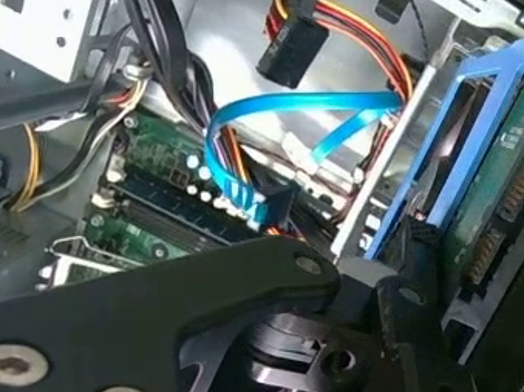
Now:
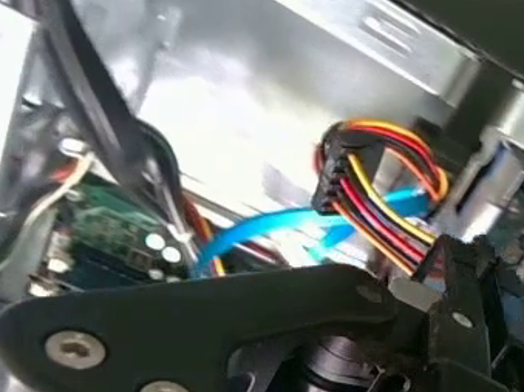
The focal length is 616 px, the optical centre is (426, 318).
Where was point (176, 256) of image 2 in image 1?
[208, 175]
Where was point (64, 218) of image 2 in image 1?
[121, 139]
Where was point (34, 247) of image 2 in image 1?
[95, 170]
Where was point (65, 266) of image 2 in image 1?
[121, 177]
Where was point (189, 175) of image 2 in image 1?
hidden
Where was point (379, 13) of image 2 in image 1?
out of view
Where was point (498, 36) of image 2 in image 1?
out of view
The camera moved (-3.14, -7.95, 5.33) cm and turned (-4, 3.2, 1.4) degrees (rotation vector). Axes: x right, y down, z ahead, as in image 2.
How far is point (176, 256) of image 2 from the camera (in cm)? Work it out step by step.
In image 1: (208, 175)
Lens distortion: small
With the camera's turn undone = (208, 175) rotated by (4, -3.2, -1.4) degrees = (160, 131)
Disparity in y = 131 - 256 = -125 px
Pixels from centre = 131 - 318 = -187 px
Depth = (focal length × move down - pixels from centre × move ahead) / disparity = (616 × (-7.95) - (-187) × 5.33) / (-125) = (-4897.2 - (-996.71)) / (-125) = -3900.49 / (-125) = 31.2 cm
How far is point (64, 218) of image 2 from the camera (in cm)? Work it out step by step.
In image 1: (121, 139)
Lens distortion: too large to triangulate
Depth by eye ≈ 29.7 cm
